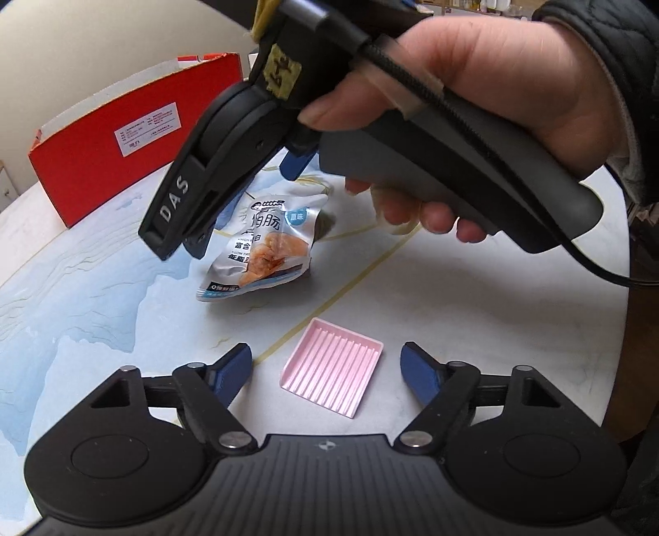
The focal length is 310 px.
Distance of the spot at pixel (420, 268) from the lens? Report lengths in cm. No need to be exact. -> about 20cm
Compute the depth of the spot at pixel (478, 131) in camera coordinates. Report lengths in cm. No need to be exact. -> about 9cm
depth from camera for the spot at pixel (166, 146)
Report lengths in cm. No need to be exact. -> about 31cm
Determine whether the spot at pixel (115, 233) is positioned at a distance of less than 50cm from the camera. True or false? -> true
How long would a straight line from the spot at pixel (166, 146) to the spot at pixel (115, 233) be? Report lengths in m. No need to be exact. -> about 0.13m
